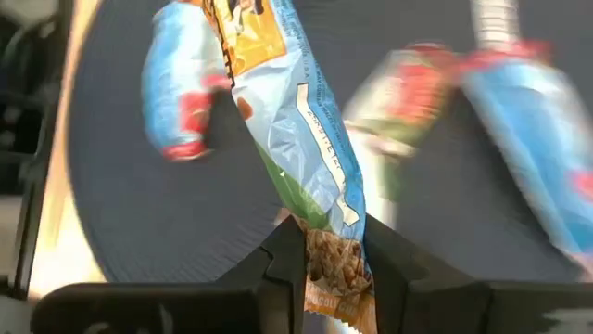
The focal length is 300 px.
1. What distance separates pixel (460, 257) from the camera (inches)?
Approximately 6.7 inches.
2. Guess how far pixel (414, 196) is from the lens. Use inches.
Approximately 7.0 inches.
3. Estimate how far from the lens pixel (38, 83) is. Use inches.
Approximately 9.1 inches.
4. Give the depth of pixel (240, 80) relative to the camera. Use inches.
Approximately 3.3 inches.
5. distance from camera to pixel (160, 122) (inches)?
Approximately 7.5 inches.
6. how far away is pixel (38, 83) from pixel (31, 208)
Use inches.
Approximately 3.9 inches.
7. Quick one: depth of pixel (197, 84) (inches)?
Approximately 7.6 inches.
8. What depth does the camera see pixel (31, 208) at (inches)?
Approximately 9.4 inches.
